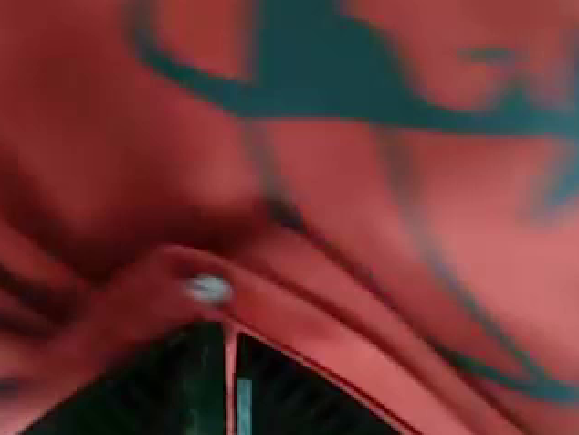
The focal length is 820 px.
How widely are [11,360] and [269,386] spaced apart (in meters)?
0.046

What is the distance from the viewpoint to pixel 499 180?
13.6 cm

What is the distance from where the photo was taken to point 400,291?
141 mm

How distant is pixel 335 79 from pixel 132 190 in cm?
3.7

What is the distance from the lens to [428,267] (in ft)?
0.457

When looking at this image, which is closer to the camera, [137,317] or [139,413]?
[139,413]

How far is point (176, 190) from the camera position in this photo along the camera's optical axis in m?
0.132

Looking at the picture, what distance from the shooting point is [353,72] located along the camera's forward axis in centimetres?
12.8

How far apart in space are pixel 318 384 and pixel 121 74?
0.183ft

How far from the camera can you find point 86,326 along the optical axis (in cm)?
13.5

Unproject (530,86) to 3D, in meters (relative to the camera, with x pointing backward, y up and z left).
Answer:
(-0.132, 0.021, -0.038)

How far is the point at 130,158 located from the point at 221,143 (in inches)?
0.58

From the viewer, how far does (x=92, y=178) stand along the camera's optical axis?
0.130 m

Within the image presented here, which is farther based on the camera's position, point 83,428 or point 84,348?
point 84,348

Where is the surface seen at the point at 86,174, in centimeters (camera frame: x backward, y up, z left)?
(-13.0, 0.7, 3.2)

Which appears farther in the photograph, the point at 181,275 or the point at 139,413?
the point at 181,275

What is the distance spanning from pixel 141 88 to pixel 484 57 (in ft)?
0.176

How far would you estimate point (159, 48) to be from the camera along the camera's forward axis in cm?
12.5

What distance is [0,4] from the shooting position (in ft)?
0.397

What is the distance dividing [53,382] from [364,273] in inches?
2.17

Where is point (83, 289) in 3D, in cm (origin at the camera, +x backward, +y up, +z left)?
(-13.4, -1.2, 3.4)
